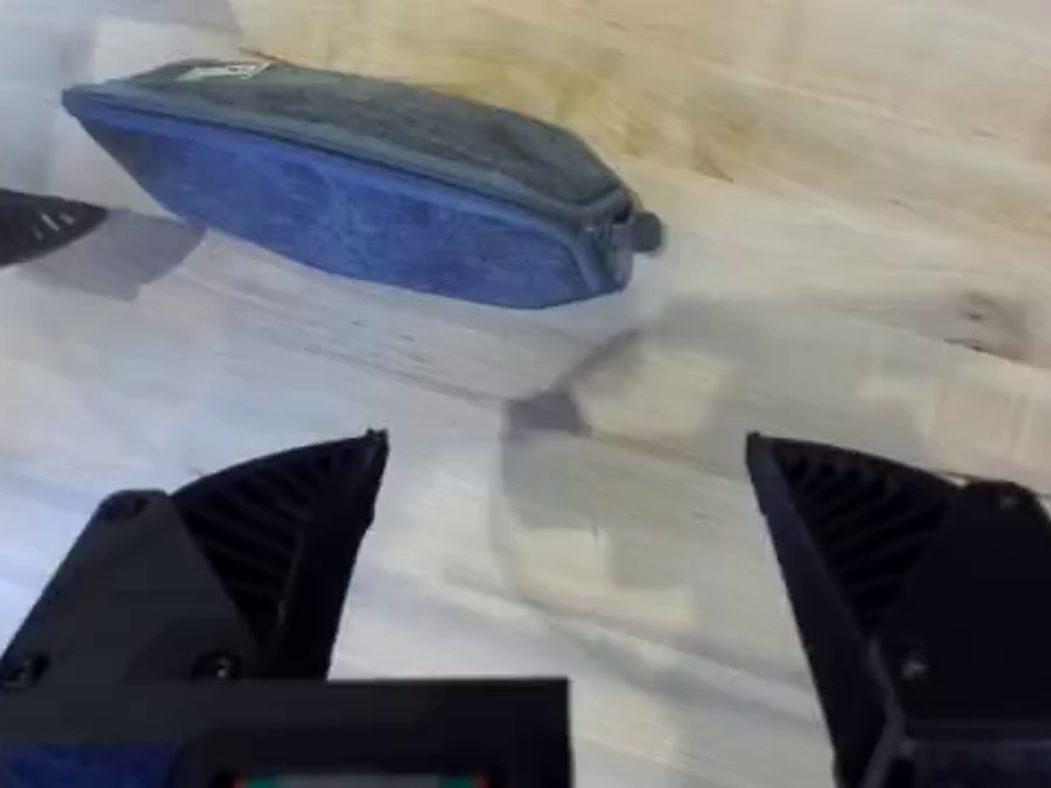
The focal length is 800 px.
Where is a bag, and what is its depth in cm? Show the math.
Position in the image: (401, 184)
Endpoints: (75, 117), (660, 239)
Size in pixels = √((660 − 75)² + (239 − 117)²) = 598 px
Real size ≈ 25.4 cm
Depth = focal length × real size ÷ size in pixels = 800 × 25.4 ÷ 598 = 34.0 cm
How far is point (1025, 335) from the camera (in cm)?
37.6
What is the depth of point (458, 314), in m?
0.397
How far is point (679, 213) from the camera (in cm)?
38.6
